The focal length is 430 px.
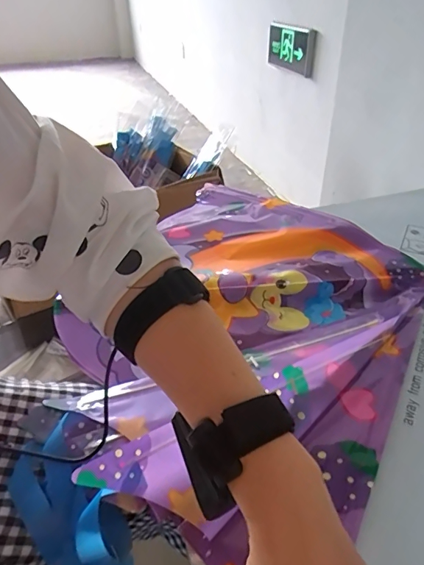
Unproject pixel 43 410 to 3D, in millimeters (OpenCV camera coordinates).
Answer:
(-169, 129, 434)

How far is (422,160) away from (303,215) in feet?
1.848

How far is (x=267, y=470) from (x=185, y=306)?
106 mm

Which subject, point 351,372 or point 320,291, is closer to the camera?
point 351,372

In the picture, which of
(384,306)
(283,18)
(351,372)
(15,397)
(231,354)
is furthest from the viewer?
(283,18)

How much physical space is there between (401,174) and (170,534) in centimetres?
106.6

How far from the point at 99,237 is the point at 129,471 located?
18.8 cm

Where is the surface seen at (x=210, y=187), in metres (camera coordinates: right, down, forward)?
(-0.002, -0.214, 0.979)

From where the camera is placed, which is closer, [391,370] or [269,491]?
[269,491]

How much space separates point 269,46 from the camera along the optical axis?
5.961 feet

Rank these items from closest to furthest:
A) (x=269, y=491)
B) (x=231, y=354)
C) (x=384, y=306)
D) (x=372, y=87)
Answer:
(x=269, y=491), (x=231, y=354), (x=384, y=306), (x=372, y=87)

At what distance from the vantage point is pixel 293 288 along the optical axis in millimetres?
603

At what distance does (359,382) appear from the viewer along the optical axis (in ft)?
1.594

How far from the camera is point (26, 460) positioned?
0.399 meters

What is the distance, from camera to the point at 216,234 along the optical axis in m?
0.751

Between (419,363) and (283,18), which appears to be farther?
(283,18)

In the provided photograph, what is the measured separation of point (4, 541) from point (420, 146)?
44.35 inches

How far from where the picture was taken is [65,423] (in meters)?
0.424

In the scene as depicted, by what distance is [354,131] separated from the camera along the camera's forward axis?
129.7 cm

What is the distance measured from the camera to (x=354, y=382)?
485 mm

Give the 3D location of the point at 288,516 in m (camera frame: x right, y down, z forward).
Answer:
(0.041, 0.125, 0.231)

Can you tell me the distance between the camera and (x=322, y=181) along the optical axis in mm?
1550

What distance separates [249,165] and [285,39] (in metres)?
0.669
